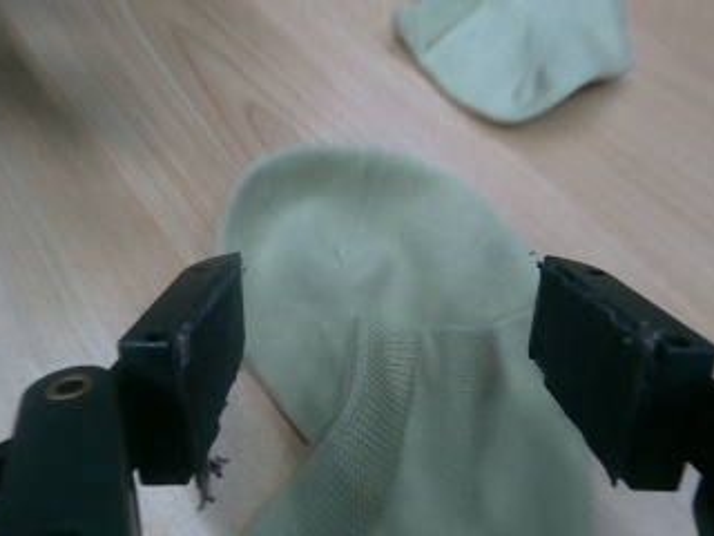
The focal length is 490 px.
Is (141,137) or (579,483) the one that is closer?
(579,483)

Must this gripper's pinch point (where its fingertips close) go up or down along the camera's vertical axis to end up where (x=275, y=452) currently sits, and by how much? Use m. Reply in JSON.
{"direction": "down", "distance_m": 0.037}

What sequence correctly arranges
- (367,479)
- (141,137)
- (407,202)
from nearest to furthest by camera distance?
(367,479)
(407,202)
(141,137)

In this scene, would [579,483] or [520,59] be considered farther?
[520,59]

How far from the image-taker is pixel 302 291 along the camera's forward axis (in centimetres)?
11.8

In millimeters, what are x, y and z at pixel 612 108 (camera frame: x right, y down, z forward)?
(85, -53, 163)

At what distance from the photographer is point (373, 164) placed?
12.7 centimetres

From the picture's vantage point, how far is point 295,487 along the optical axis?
9.3 cm

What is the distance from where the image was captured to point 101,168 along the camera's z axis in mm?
148

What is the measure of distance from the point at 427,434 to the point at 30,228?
0.125 meters

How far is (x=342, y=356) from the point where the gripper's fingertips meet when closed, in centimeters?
2.1

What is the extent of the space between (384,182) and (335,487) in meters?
0.074

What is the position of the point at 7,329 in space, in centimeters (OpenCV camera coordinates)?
(-9.3, 1.6, 12.5)

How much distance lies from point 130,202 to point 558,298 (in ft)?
0.395

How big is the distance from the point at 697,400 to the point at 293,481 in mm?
69

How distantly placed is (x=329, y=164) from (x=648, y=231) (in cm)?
9.5

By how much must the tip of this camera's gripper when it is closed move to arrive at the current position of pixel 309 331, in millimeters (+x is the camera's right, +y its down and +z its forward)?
(-17, 10, 13)

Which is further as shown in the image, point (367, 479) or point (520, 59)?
point (520, 59)

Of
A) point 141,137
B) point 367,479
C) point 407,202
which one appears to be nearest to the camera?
point 367,479

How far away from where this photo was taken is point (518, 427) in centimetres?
9.9

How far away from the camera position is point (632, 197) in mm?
148

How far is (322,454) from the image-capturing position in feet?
0.304

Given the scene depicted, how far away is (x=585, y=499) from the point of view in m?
0.098

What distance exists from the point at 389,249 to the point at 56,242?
0.313ft

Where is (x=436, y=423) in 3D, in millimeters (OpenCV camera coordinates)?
(16, 33, 102)

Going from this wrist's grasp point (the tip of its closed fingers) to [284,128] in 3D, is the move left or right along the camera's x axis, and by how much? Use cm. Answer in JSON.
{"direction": "left", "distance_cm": 2.8}

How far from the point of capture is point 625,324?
0.229ft
